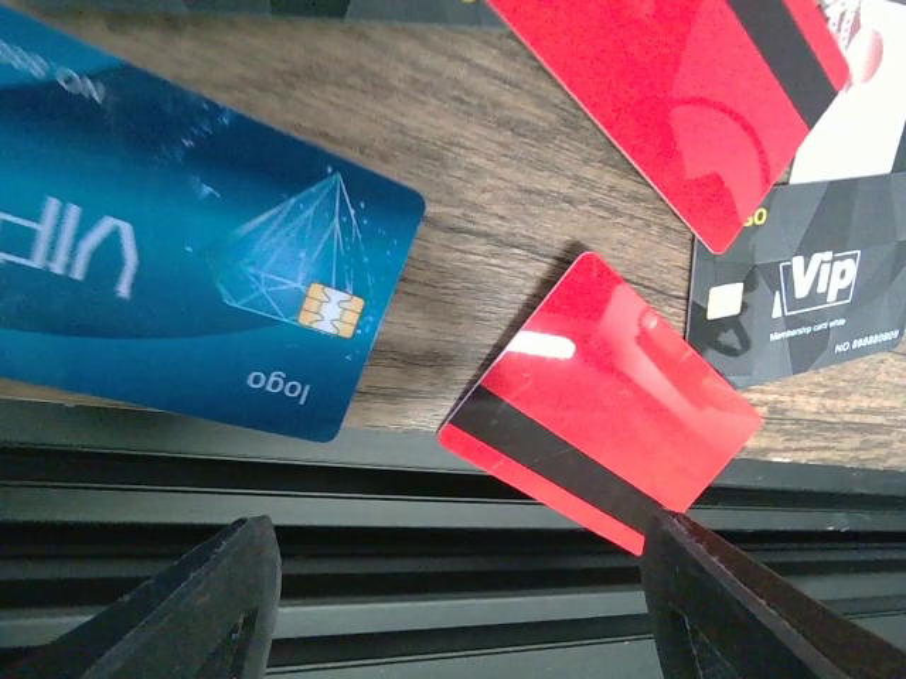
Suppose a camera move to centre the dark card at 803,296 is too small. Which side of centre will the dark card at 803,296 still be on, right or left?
right
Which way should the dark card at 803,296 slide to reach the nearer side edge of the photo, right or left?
right
